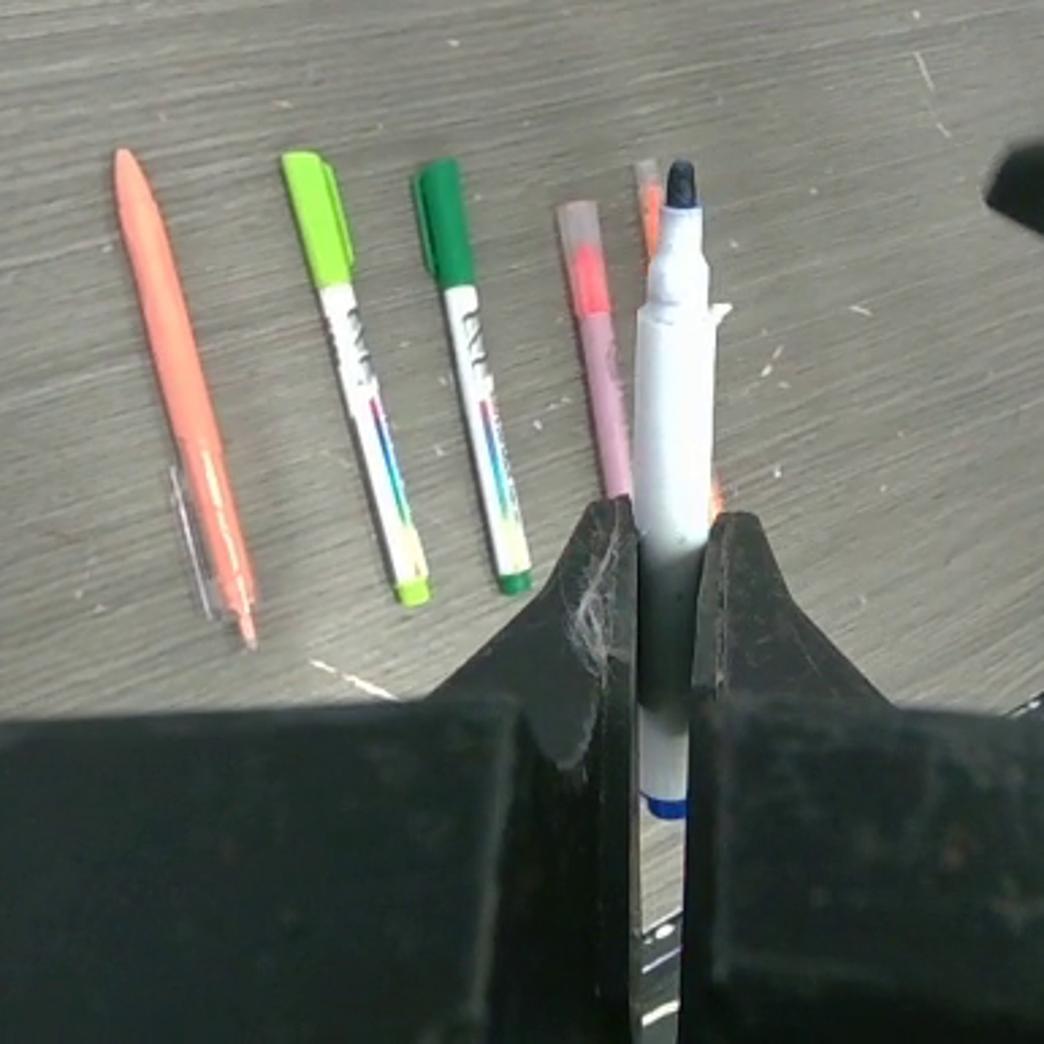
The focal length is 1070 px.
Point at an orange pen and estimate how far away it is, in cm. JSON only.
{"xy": [199, 478], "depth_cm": 29.7}
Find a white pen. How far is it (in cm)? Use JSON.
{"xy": [676, 321], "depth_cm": 11.7}
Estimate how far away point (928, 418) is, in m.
0.433
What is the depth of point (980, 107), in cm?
46.5
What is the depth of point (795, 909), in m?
0.031
